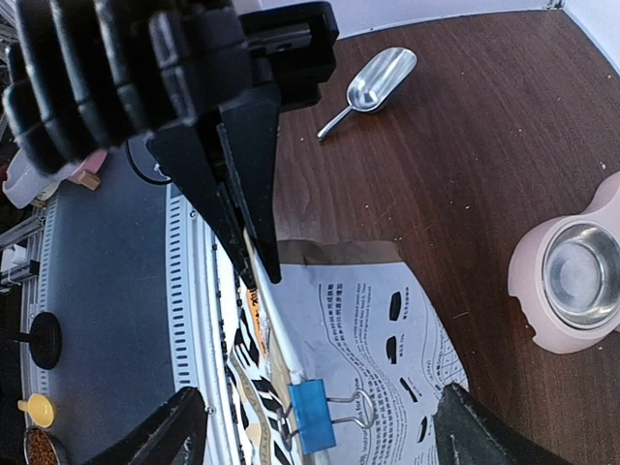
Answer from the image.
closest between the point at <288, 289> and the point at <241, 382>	the point at <288, 289>
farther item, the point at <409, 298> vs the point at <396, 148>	the point at <396, 148>
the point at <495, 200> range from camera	37 centimeters
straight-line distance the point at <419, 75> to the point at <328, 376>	47 centimeters
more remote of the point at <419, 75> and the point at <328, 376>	the point at <419, 75>
